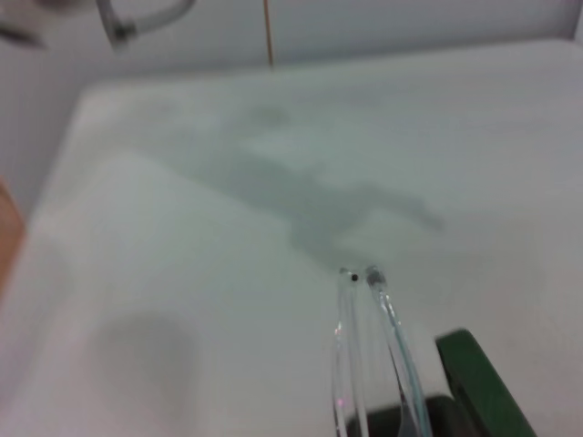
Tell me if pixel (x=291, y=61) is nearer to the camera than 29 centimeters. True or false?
False.
